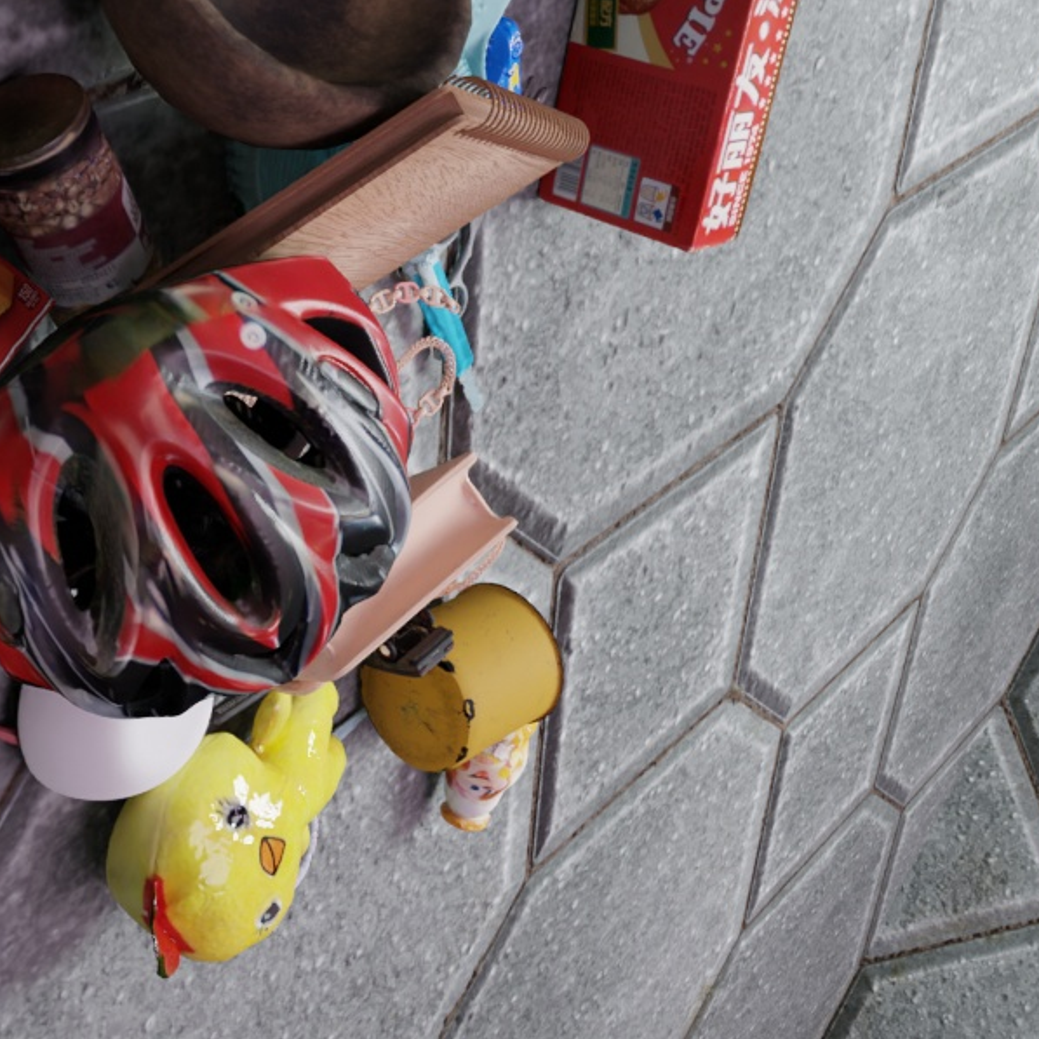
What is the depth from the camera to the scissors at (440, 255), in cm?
93.7
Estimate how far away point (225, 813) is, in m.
0.869
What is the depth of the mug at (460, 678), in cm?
104.4
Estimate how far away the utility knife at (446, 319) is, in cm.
94.0
